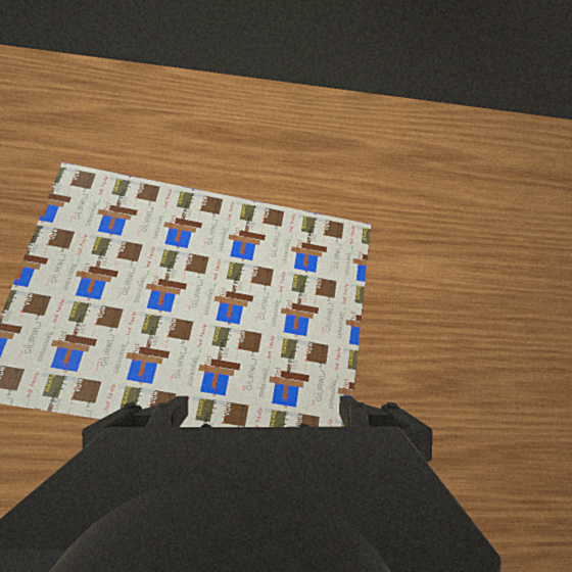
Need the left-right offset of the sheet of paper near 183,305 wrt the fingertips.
left: 7.7 cm
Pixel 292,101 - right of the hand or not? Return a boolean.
true
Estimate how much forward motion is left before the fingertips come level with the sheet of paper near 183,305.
11.6 cm
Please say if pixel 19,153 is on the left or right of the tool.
left
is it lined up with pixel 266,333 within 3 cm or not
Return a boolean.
true
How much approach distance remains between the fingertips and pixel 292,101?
18.5 cm
